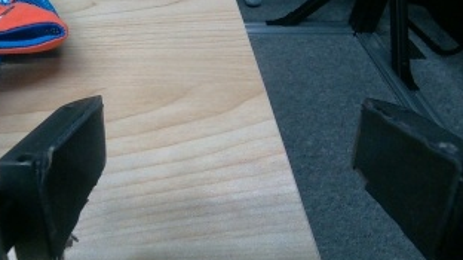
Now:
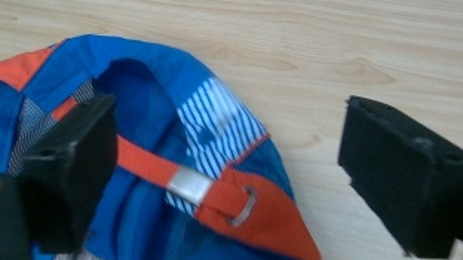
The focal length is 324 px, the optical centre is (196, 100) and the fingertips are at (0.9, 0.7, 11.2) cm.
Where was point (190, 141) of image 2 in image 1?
out of view
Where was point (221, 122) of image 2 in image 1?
out of view
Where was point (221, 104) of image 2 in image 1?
out of view
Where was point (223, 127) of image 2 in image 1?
out of view
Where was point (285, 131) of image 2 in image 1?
[68, 4]
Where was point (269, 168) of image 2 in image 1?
[35, 3]
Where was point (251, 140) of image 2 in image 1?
out of view
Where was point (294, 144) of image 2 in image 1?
[74, 10]
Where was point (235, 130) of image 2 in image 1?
out of view
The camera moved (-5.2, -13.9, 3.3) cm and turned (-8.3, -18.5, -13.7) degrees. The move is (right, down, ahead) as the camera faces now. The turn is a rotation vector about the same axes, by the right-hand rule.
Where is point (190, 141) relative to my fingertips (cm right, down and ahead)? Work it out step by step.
In image 1: out of view, so can't triangulate
Depth by eye: about 18.3 cm
Right of the camera = (x - centre x) * depth / focal length = (190 - 196) * 18.3 / 324 = -0.3 cm
Down from the camera = (y - centre y) * depth / focal length = (141 - 100) * 18.3 / 324 = 2.3 cm
Offset = (right, down, depth) - fingertips = (-0.3, 2.3, 18.3) - (0.9, 0.7, 11.2) = (-1.2, 1.6, 7.1) cm
Between the fingers? no
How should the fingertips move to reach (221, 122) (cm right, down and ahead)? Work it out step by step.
In image 1: out of view, so can't triangulate
Depth by eye: about 18.4 cm
Right of the camera = (x - centre x) * depth / focal length = (221 - 196) * 18.4 / 324 = 1.4 cm
Down from the camera = (y - centre y) * depth / focal length = (122 - 100) * 18.4 / 324 = 1.2 cm
Offset = (right, down, depth) - fingertips = (1.4, 1.2, 18.4) - (0.9, 0.7, 11.2) = (0.5, 0.5, 7.2) cm
Between the fingers? no
